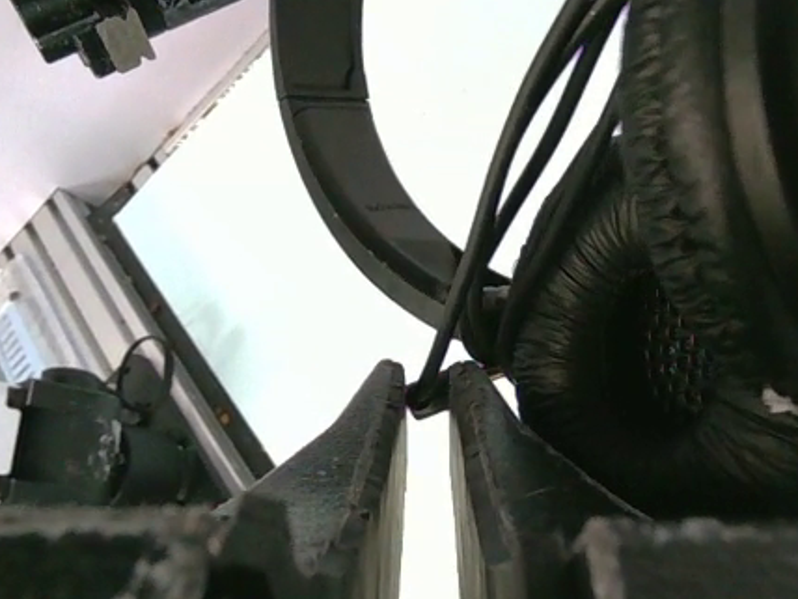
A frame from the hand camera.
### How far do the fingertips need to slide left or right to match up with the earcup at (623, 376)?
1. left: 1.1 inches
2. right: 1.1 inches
2.

